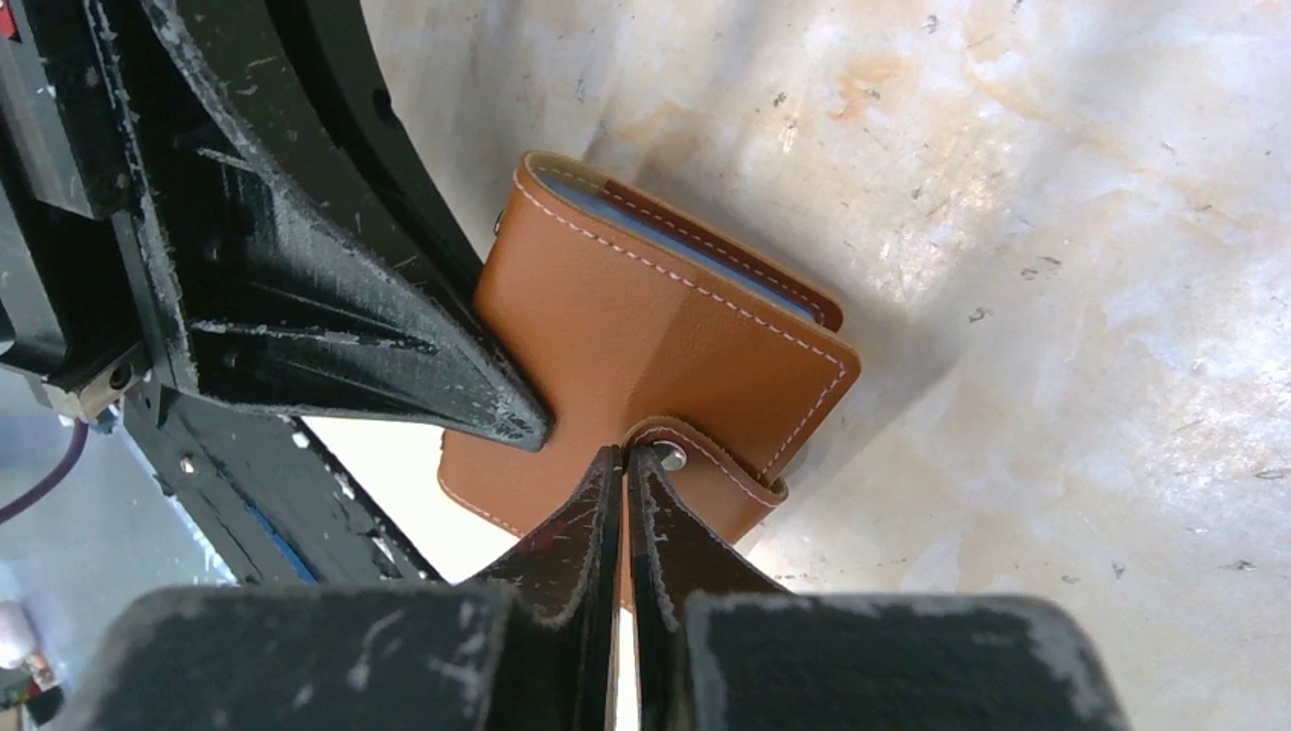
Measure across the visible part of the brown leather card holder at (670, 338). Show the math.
Actual span: about 7.5 cm
Edge pixels: (478, 313), (783, 465)
Span in the image = sqrt((783 - 478)^2 + (465 - 313)^2) = 341 px
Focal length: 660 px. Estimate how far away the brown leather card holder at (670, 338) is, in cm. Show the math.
Distance = focal length * actual span / span in the image = 660 * 7.5 / 341 = 14.5 cm
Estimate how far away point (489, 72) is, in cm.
18.3
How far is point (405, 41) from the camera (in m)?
0.198
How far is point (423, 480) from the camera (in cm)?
24.0
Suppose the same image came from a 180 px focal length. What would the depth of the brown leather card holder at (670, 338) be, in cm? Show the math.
Distance = focal length * actual span / span in the image = 180 * 7.5 / 341 = 4.0 cm
